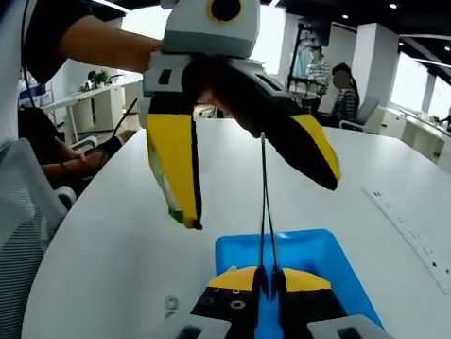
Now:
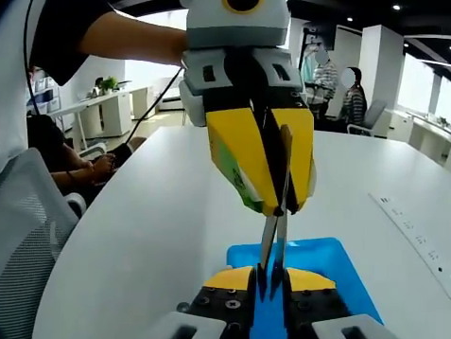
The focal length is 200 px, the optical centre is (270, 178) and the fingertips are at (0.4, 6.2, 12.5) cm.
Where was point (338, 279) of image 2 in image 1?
[332, 275]
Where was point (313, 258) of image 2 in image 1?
[305, 250]
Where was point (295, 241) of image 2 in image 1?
[286, 233]
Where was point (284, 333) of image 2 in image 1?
[279, 332]
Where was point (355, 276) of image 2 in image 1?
[349, 269]
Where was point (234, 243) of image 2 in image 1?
[223, 234]
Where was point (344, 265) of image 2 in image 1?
[338, 258]
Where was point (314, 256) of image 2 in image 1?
[306, 248]
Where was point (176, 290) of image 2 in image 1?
[167, 284]
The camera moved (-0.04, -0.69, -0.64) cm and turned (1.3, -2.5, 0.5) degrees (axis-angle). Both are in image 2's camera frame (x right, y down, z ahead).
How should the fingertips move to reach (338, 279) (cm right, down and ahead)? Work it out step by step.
Match in image 1: (332, 275)
Lens distortion: too large to triangulate
Estimated depth: about 18.8 cm
Right of the camera: about 7.4 cm
Down from the camera: about 11.0 cm
Offset = (right, down, depth) - fingertips = (7.4, 11.0, 18.8) - (0.4, 6.2, 12.5) = (7.0, 4.8, 6.3) cm
Would closing now pinch that exact spot? no
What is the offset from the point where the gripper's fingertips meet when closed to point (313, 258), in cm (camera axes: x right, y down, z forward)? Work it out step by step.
Match in image 1: (305, 250)
Lens distortion: small
With the camera's turn undone = (305, 250) rotated by (-1.3, 2.5, -0.5) degrees = (315, 255)
Shift in y = 255 - 258 = -3 px, too small to triangulate
Estimated depth: about 21.2 cm
Right of the camera: about 4.9 cm
Down from the camera: about 9.1 cm
Offset = (right, down, depth) - fingertips = (4.9, 9.1, 21.2) - (0.4, 6.2, 12.5) = (4.5, 2.9, 8.7) cm
Would closing now pinch that exact spot? no
